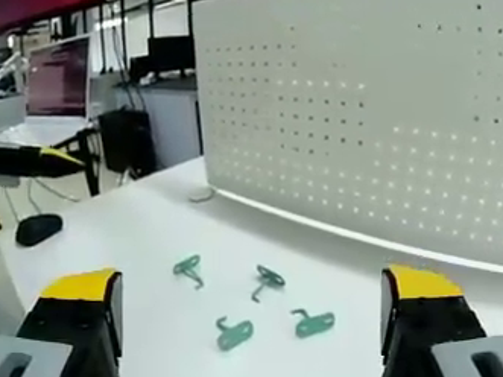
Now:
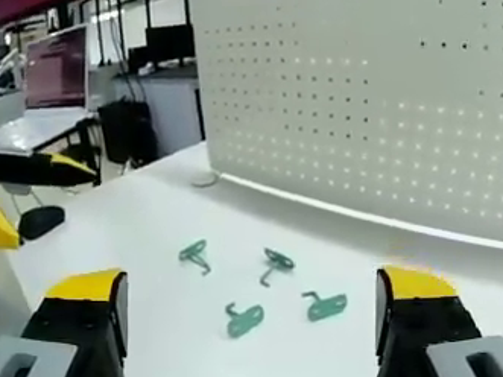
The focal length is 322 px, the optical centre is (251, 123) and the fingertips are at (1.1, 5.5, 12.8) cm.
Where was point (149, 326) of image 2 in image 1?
[145, 339]
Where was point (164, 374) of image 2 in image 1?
out of view
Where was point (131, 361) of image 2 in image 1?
[126, 362]
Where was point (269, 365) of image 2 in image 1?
out of view
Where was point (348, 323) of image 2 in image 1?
[336, 340]
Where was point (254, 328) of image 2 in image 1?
[243, 342]
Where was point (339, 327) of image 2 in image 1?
[327, 344]
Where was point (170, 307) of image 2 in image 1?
[164, 319]
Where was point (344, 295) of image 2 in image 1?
[332, 313]
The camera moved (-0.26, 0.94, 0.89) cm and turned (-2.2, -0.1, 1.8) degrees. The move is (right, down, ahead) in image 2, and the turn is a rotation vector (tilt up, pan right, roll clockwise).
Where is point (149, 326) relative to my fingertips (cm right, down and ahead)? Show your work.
Match in image 1: (145, 339)
Lens distortion: too large to triangulate
Estimated depth ≈ 28.0 cm
Right of the camera ≈ -10.8 cm
Down from the camera ≈ 21.5 cm
Offset = (right, down, depth) − fingertips = (-10.8, 21.5, 28.0) − (1.1, 5.5, 12.8) = (-11.9, 16.0, 15.2) cm
Would the fingertips close on that exact spot? no
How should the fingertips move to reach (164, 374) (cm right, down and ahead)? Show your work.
Match in image 1: out of view, so can't triangulate
Estimated depth ≈ 22.0 cm
Right of the camera ≈ -7.9 cm
Down from the camera ≈ 23.0 cm
Offset = (right, down, depth) − fingertips = (-7.9, 23.0, 22.0) − (1.1, 5.5, 12.8) = (-9.0, 17.5, 9.2) cm
Would the fingertips close on that exact spot? no
